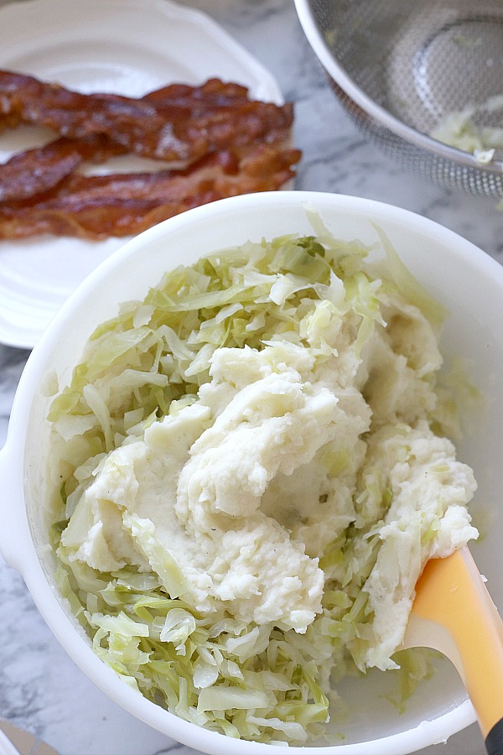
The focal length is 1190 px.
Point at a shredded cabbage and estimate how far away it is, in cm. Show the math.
Position in the image: (170, 382)
Endpoints: (212, 726), (246, 244)
Size in the image = sqrt((246 - 212)**2 + (726 - 244)**2) = 483 px
Actual size ~ 20.0 cm
Depth = focal length * actual size / size in the image = 1190 * 20.0 / 483 = 49.3 cm
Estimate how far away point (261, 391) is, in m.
0.464
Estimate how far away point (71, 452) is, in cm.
49.6
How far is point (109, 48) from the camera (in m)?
0.646
